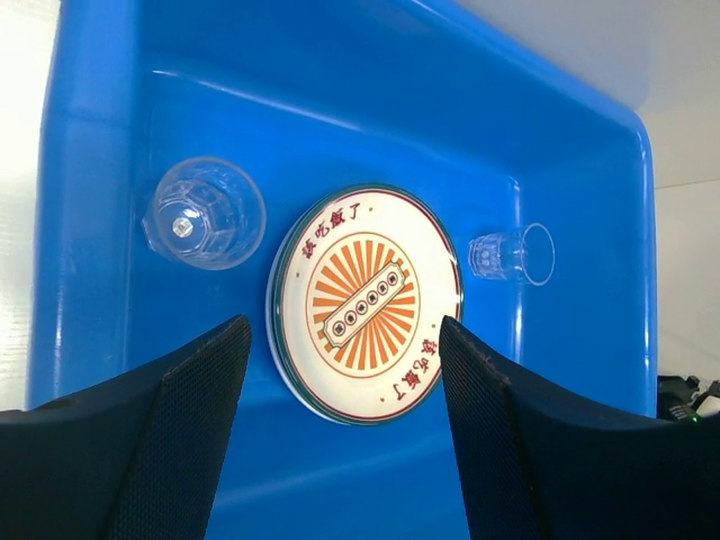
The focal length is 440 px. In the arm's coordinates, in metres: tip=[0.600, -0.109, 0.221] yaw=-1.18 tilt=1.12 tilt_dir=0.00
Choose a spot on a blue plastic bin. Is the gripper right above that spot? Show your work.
Blue plastic bin: at (323, 96)
Spot straight below the gripper: (176, 319)
Offset right in the image ≈ 0.095 m
Offset up in the image ≈ 0.177 m
Image right, in the arm's axes = (cos(yaw), sin(yaw)) = (cos(-1.18), sin(-1.18)) = (0.381, -0.925)
Image up, in the arm's axes = (-sin(yaw), cos(yaw)) = (0.925, 0.381)
Move = offset right × image right + offset up × image up = 0.095 × (0.381, -0.925) + 0.177 × (0.925, 0.381) = (0.200, -0.020) m
Goal = tip + move = (0.600, -0.109) + (0.200, -0.020) = (0.800, -0.129) m
Length of the move = √(0.200² + (-0.020)²) = 0.201 m
Lined up (within 0.02 m)? 0.201 ≥ 0.02, so no
